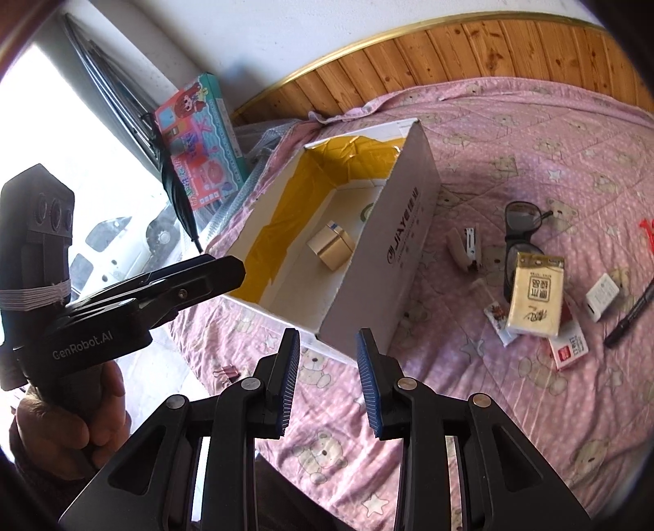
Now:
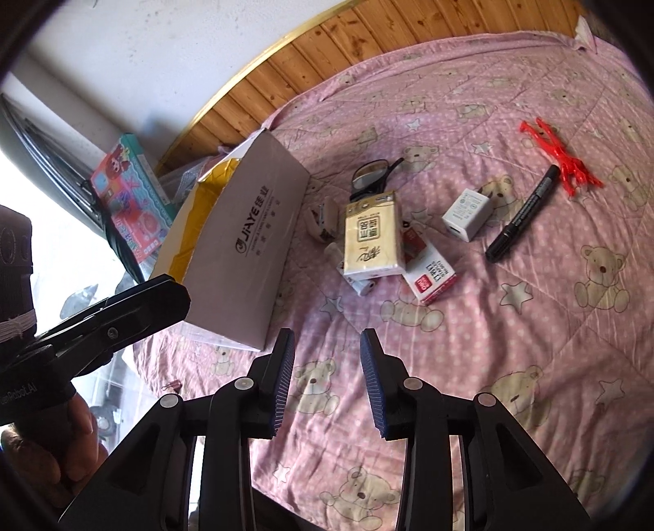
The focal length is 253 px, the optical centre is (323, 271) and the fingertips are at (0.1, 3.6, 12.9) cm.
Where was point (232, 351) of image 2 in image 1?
[328, 360]
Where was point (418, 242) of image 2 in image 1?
[566, 312]
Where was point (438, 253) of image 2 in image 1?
[580, 329]
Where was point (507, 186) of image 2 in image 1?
[626, 278]
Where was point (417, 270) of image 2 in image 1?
[561, 340]
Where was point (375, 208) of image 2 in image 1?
[547, 270]
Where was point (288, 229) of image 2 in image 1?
[423, 241]
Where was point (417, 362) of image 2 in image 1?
[539, 420]
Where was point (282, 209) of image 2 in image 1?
[423, 218]
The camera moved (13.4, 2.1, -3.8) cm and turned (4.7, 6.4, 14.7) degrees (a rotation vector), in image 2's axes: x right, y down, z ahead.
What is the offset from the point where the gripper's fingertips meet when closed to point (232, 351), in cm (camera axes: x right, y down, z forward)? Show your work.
In image 1: (328, 360)
Lens distortion: too large to triangulate
Estimated depth: about 32.9 cm
Right of the camera: about -12.9 cm
Down from the camera: about 11.3 cm
From the fingertips = (right, down, depth) - fingertips = (-12.9, 11.3, 32.9) - (0.1, 3.6, 12.9) = (-13.0, 7.7, 20.0) cm
Would closing now pinch that exact spot? no
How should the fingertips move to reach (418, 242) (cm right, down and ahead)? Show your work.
In image 1: (566, 312)
Lens distortion: too large to triangulate
Estimated depth: about 21.6 cm
Right of the camera: about 8.6 cm
Down from the camera: about -2.6 cm
From the fingertips = (right, down, depth) - fingertips = (8.6, -2.6, 21.6) - (0.1, 3.6, 12.9) = (8.5, -6.2, 8.7) cm
Would closing now pinch that exact spot? no
